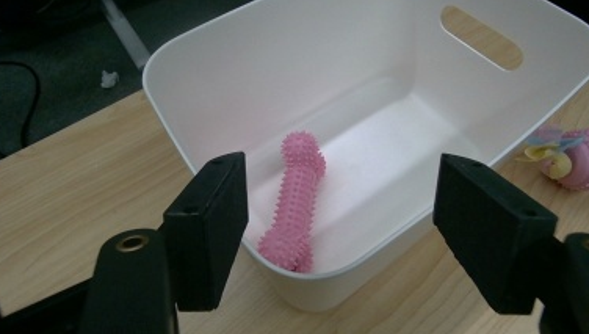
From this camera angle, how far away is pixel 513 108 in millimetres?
281

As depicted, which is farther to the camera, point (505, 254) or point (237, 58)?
point (237, 58)

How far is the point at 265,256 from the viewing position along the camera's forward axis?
239 mm

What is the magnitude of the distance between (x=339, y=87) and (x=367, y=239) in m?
0.160

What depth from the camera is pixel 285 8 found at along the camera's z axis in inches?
9.97

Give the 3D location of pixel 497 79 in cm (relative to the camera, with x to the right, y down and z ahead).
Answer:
(17.5, -7.6, 28.3)

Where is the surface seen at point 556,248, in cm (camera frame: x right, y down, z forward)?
(5.2, 1.6, 6.6)

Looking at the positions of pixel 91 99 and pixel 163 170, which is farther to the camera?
pixel 91 99

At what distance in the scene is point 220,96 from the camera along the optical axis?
269mm

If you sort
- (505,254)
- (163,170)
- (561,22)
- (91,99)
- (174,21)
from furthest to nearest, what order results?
1. (174,21)
2. (91,99)
3. (163,170)
4. (561,22)
5. (505,254)

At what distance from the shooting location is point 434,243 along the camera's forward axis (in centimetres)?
29.3

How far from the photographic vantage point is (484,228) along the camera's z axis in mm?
76

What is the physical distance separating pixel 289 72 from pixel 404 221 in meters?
0.169

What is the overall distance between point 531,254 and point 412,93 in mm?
325

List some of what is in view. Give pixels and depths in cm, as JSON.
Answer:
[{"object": "pink spiky bone toy", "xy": [296, 201], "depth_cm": 26.8}, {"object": "white bin", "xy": [353, 41], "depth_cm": 32.1}]

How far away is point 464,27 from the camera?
43.6 cm

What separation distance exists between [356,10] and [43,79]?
145.6cm

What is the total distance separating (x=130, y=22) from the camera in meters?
1.478
